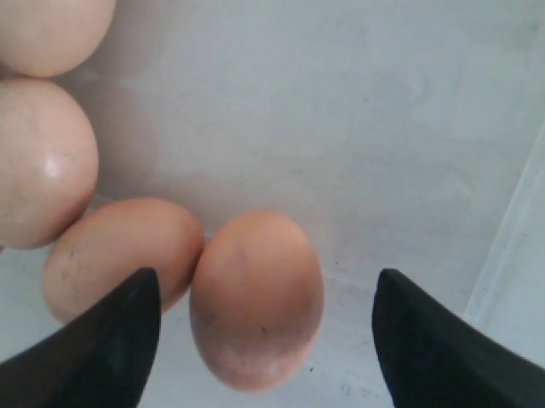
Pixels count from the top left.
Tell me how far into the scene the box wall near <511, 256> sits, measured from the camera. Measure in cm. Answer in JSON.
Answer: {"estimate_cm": 14.6}
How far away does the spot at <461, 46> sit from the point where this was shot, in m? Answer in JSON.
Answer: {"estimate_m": 0.135}
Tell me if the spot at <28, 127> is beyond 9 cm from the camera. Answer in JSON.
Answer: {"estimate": true}
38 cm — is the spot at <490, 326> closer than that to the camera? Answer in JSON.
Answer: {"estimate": true}
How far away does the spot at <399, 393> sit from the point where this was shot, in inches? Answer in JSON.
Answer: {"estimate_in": 3.9}
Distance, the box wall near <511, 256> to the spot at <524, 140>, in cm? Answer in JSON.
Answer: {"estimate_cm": 4.0}
